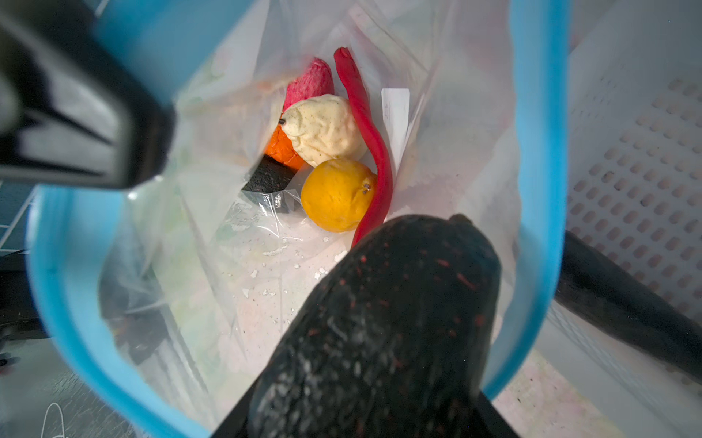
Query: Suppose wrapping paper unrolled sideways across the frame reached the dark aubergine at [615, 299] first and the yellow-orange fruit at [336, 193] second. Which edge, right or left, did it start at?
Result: Right
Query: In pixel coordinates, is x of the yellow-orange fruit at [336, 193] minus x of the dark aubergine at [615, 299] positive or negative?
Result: Negative
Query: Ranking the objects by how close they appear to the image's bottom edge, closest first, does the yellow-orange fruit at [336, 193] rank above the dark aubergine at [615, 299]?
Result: No
